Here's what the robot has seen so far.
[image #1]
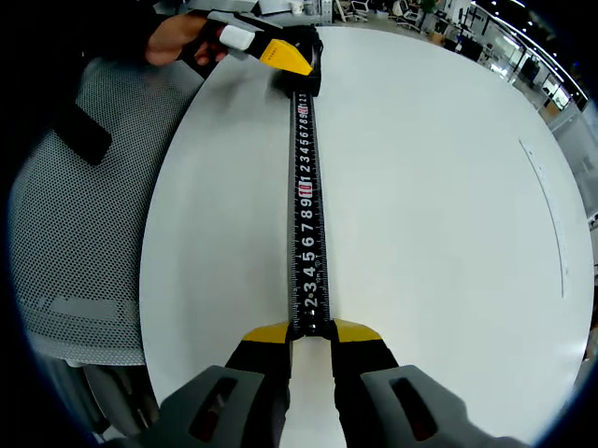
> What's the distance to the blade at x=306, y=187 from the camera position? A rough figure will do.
It's about 14cm away.
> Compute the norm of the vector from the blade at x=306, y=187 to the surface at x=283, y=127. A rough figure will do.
Roughly 9cm.
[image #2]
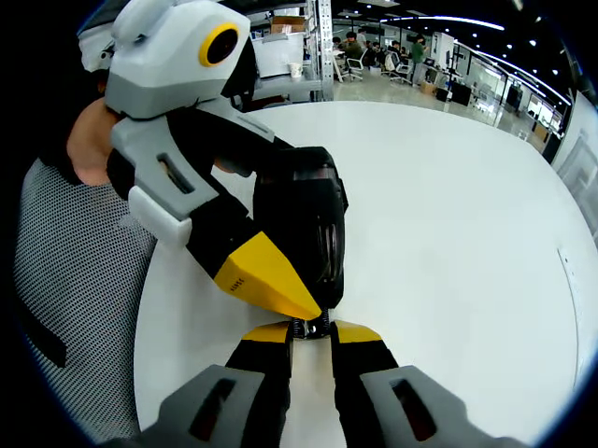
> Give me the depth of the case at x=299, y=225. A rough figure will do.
Maybe 9cm.
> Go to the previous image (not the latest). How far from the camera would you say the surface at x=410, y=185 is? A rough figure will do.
Somewhere near 15cm.
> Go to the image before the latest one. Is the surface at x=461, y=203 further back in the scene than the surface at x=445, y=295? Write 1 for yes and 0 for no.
1
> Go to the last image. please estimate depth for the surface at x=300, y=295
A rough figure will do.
It's roughly 8cm from the lens.
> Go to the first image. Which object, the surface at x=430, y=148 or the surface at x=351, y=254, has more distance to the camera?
The surface at x=430, y=148 is farther.
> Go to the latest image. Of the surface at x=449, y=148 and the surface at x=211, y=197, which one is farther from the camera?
I'd go with the surface at x=449, y=148.
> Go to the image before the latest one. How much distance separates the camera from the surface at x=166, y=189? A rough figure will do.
17cm, roughly.
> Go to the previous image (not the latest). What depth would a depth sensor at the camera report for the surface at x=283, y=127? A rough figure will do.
Depth: 18cm.
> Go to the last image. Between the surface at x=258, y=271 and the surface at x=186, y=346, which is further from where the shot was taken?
The surface at x=186, y=346 is more distant.
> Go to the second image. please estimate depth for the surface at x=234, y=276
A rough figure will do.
Maybe 7cm.
